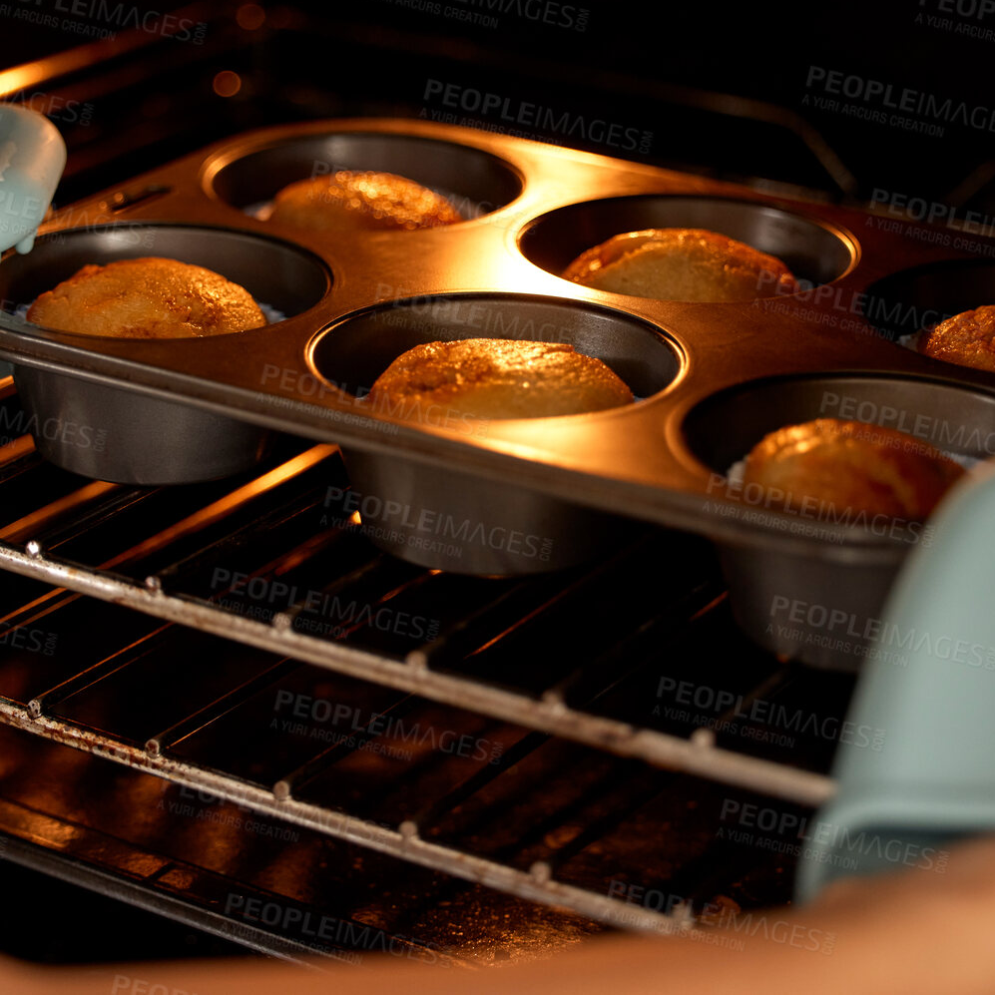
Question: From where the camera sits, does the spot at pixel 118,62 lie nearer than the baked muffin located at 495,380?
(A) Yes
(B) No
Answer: B

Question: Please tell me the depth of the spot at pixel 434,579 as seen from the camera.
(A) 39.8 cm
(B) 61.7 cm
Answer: B

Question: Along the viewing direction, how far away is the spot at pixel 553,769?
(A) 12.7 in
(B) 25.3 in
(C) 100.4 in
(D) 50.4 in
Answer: B

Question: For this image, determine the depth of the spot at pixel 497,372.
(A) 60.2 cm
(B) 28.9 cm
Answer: A

